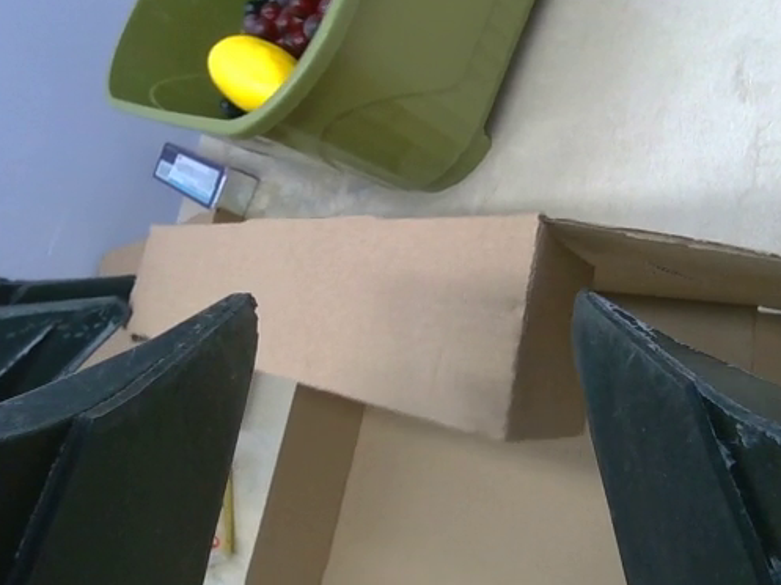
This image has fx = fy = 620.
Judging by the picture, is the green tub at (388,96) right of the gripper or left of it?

Left.

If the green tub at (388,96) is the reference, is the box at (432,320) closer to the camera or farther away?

Closer.

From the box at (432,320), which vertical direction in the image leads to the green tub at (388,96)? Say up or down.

Up.

